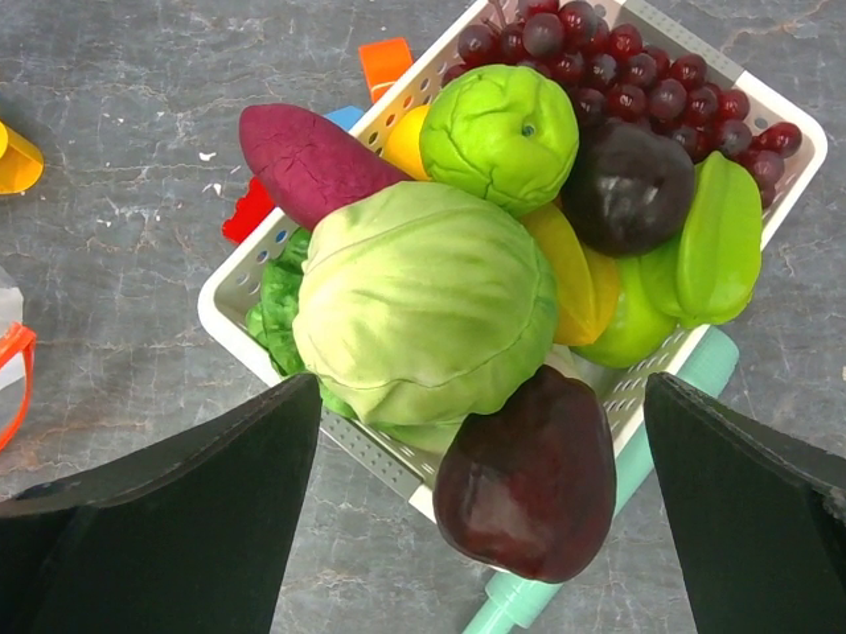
Scanning the gripper left-to-right across the camera view, does it line up with the matte magenta sweet potato after or before crossing where it is now?
Answer:
before
Splitting the image with a vertical line between the matte magenta sweet potato and the knobbly round green fruit at [500, 132], is the knobbly round green fruit at [500, 132] in the left or right part?
Answer:
right
